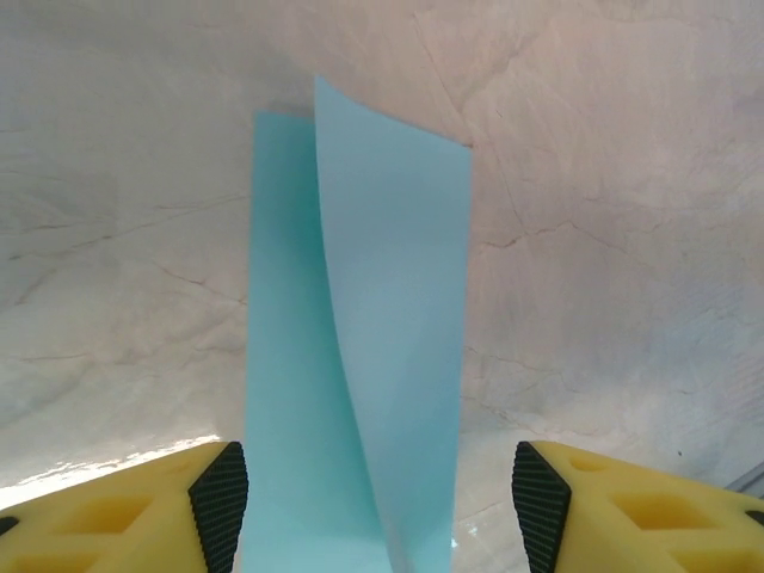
The gripper's remaining advance to be level with the sheet seen at <358, 358> is 0.093 meters.
With respect to the gripper tips, the lateral displacement of the sheet seen at <358, 358> is 0.007 meters left.
